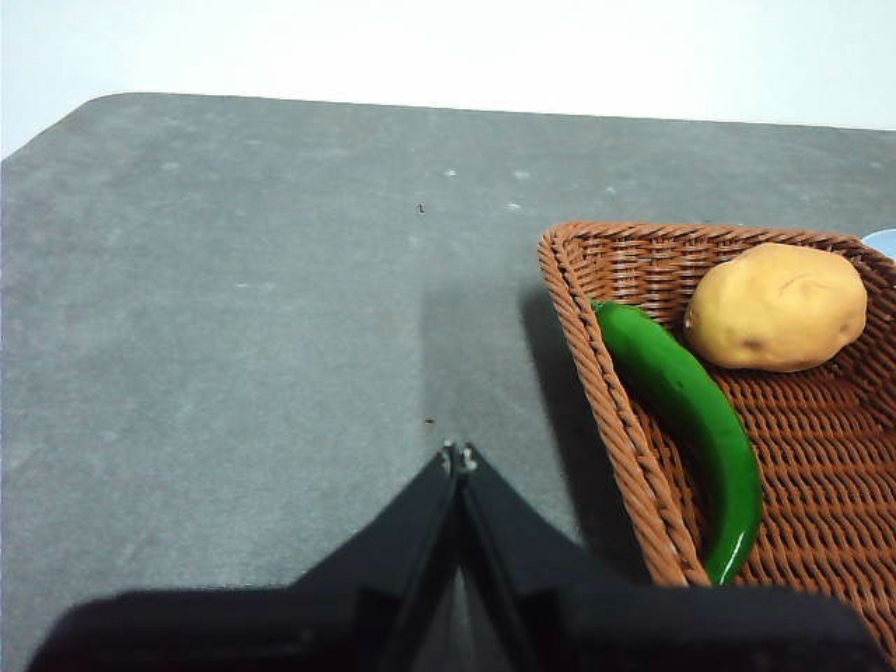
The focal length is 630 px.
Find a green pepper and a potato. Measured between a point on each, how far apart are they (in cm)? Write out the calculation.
Green pepper: at (674, 385), depth ~ 28.5 cm
Potato: at (776, 308), depth ~ 29.8 cm
Difference in the image plane ~ 6.3 cm
Depth difference = 29.8 - 28.5 = 1.3 cm
Distance = sqrt(difference in the image plane**2 + depth difference**2) = sqrt(6.3**2 + 1.3**2) = 6.4 cm
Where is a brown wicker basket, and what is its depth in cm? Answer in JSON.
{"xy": [819, 423], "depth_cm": 30.7}
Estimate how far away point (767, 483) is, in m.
0.272
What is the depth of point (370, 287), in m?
0.402
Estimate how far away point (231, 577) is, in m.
0.231
